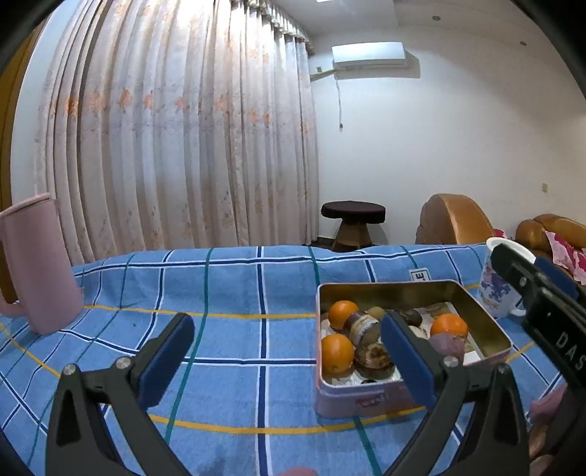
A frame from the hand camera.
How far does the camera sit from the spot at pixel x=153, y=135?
About 893 mm from the camera.
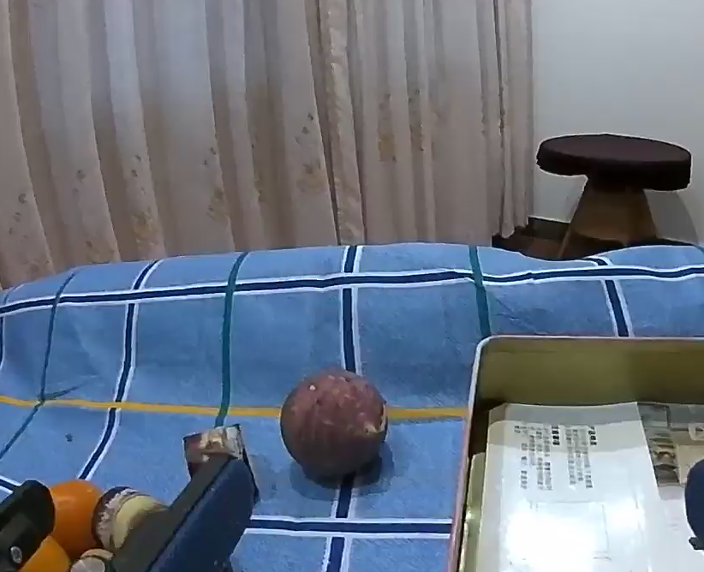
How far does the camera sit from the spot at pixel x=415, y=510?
About 217 mm from the camera.
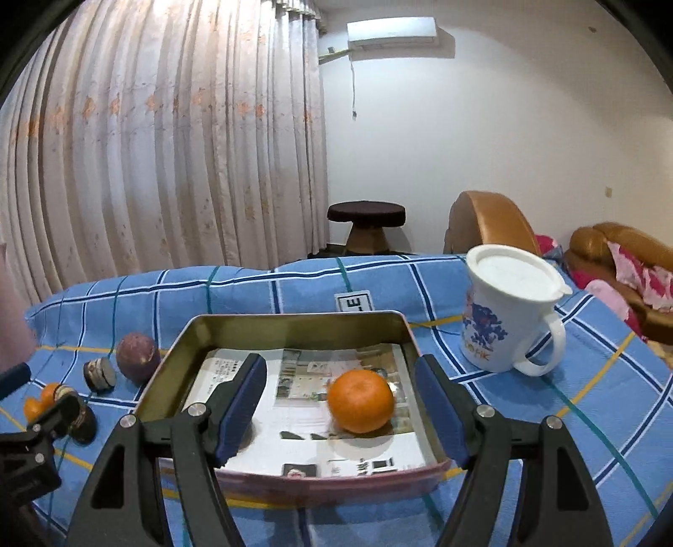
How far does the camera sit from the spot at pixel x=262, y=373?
About 104 mm from the camera.
